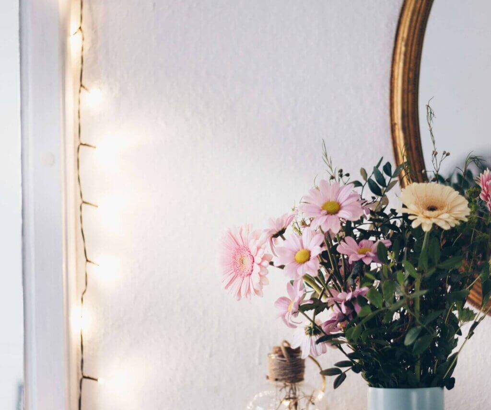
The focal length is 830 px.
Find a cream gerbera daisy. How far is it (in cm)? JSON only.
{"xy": [433, 205], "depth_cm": 100.1}
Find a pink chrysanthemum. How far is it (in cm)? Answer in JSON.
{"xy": [244, 262], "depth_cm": 107.7}
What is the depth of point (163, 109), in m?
1.452
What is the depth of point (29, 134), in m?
1.445
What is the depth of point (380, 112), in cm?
137.3
